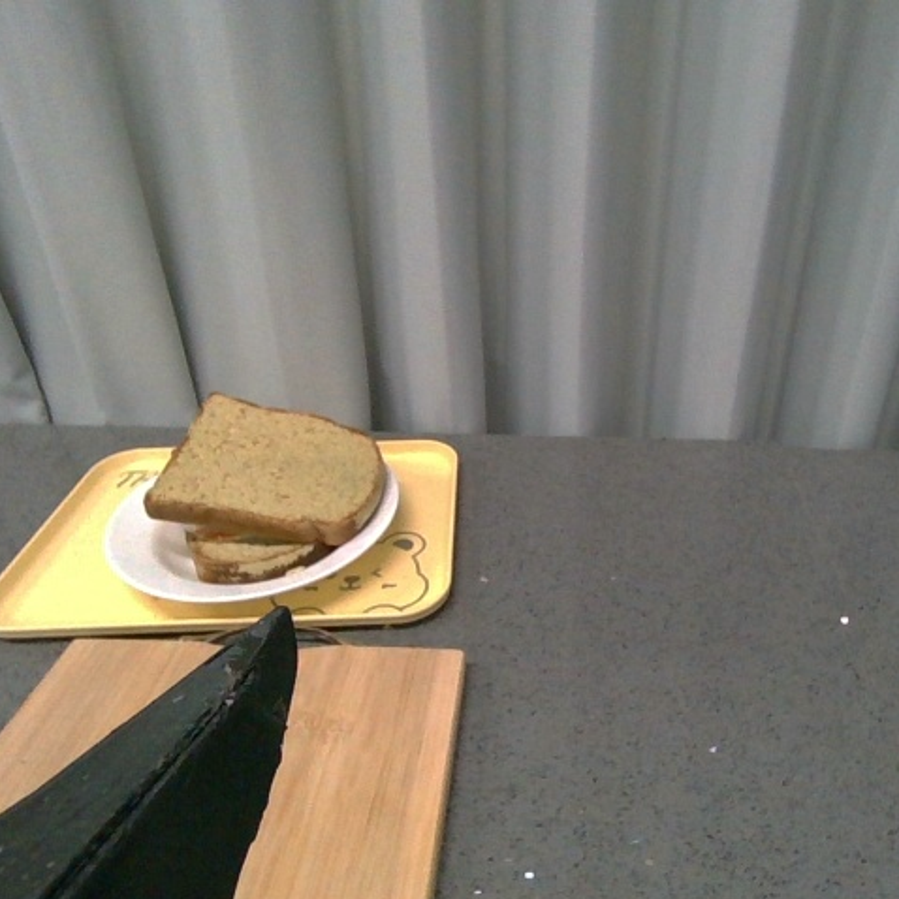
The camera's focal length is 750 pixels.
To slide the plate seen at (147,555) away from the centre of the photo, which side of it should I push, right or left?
right
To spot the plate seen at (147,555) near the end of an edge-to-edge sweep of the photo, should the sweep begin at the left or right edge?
right
